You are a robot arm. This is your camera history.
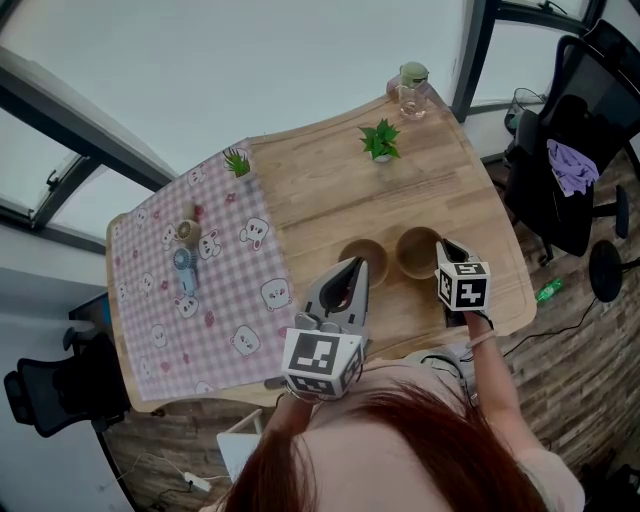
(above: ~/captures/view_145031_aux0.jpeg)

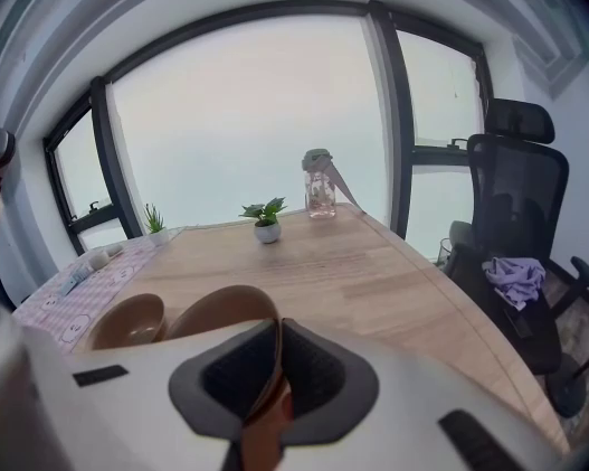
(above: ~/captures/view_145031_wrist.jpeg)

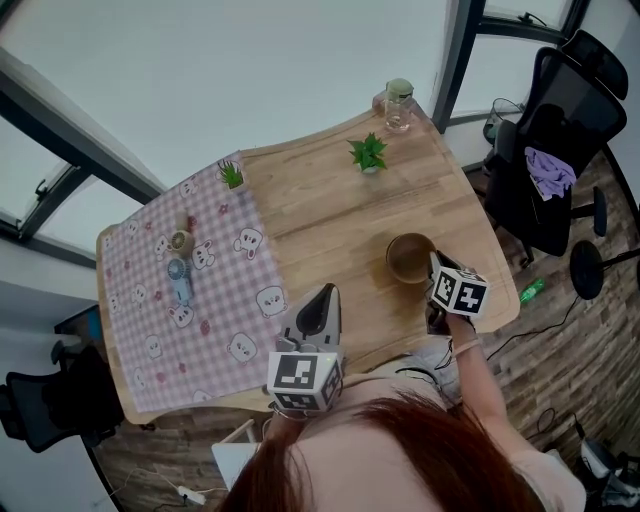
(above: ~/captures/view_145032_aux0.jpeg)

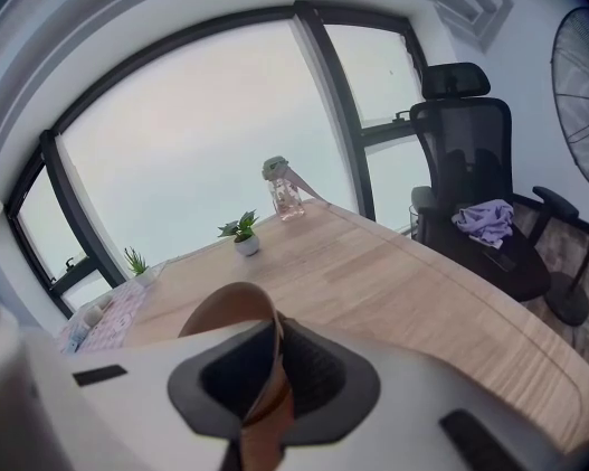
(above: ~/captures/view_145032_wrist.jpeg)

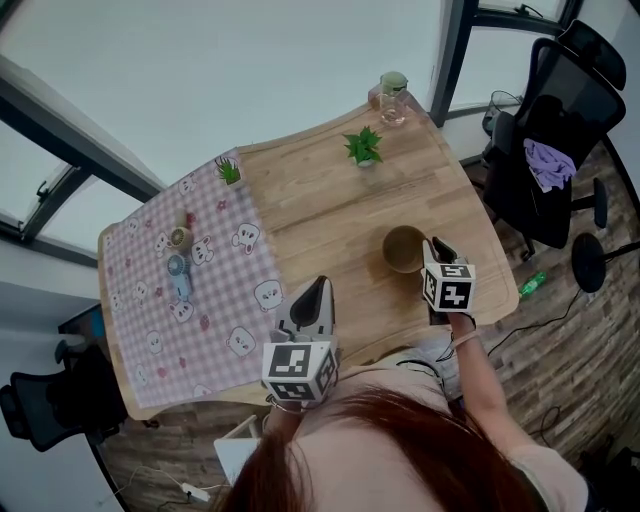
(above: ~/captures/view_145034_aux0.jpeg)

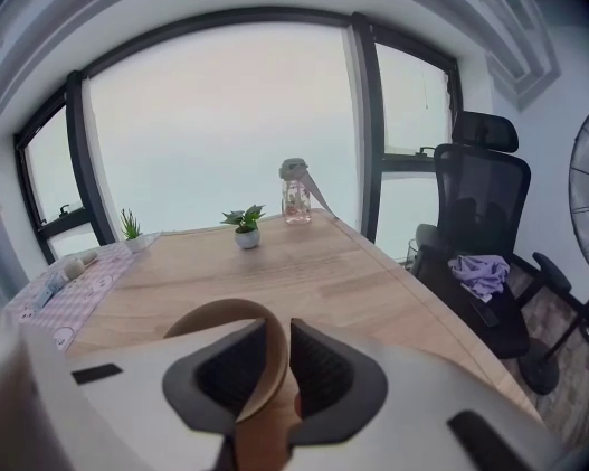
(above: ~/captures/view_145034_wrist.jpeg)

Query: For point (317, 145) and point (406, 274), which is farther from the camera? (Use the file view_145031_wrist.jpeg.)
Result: point (317, 145)
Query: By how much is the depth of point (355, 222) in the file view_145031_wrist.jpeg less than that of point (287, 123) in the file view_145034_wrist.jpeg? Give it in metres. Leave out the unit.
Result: 0.348
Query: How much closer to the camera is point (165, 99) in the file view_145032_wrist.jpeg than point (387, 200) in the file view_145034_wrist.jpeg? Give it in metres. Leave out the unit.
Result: 0.461
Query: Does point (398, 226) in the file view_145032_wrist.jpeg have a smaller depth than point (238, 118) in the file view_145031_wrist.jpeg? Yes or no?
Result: no
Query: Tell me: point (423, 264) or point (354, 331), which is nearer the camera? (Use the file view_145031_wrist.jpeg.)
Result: point (354, 331)
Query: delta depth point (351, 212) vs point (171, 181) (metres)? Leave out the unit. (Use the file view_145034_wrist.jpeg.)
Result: 0.297
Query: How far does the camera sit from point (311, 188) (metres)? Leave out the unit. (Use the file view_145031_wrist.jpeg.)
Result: 0.452
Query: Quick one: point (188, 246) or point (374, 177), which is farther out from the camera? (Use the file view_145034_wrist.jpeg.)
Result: point (374, 177)
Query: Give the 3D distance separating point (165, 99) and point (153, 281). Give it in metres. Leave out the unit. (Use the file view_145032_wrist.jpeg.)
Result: 0.881
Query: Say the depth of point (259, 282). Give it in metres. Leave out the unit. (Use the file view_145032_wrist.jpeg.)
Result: 0.295
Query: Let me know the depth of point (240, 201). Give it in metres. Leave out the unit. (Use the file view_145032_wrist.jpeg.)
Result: 0.872
